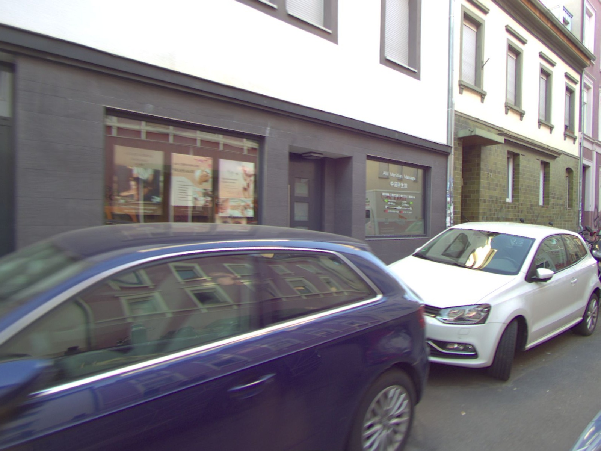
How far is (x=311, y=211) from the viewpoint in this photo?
7.38 meters

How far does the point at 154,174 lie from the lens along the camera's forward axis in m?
5.13

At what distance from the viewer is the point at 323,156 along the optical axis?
24.6 ft

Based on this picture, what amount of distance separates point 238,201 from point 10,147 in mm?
2803

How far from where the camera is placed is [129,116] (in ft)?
16.1

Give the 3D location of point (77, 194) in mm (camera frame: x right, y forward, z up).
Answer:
(-2566, 4421, 350)

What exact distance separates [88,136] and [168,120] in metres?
1.06

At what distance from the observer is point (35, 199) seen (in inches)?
165

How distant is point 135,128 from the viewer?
511 centimetres

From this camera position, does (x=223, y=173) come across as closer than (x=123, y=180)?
No

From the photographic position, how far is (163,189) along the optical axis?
5318 millimetres

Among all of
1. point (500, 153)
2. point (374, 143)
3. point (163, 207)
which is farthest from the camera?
point (500, 153)

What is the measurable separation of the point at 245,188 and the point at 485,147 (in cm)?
783

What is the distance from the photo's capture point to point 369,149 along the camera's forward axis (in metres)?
7.44

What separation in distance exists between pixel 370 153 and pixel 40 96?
5439 millimetres

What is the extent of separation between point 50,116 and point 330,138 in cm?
419

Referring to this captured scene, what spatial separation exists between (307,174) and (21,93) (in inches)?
177

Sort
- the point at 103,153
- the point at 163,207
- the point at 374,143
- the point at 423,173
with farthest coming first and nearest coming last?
1. the point at 423,173
2. the point at 374,143
3. the point at 163,207
4. the point at 103,153

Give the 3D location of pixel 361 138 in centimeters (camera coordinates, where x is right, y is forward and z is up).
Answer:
(121, 732, 165)

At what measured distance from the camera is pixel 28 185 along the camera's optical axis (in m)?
4.15

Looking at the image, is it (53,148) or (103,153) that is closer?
(53,148)

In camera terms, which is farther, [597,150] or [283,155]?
[597,150]

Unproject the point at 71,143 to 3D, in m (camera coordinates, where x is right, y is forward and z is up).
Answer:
(-2.62, 4.38, 0.91)
